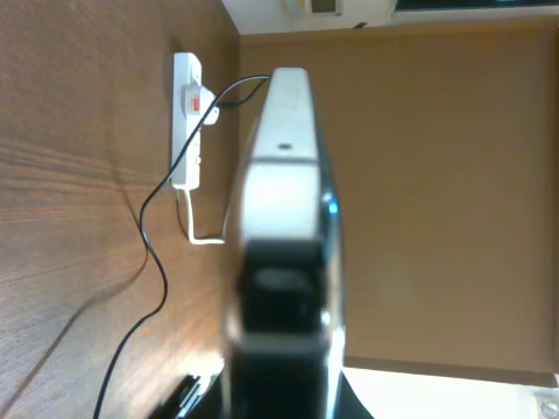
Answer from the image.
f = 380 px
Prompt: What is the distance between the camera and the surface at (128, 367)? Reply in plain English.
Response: The distance between the lens and the surface at (128, 367) is 18 inches.

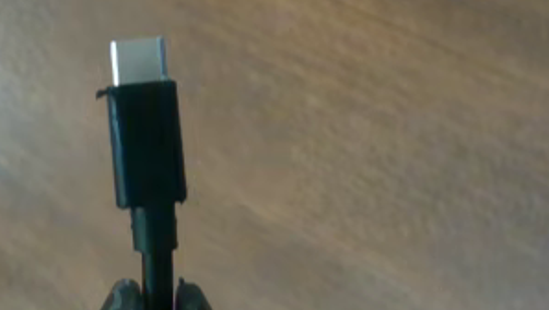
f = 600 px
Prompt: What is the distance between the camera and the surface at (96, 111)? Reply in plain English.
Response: The distance between the lens and the surface at (96, 111) is 11 inches.

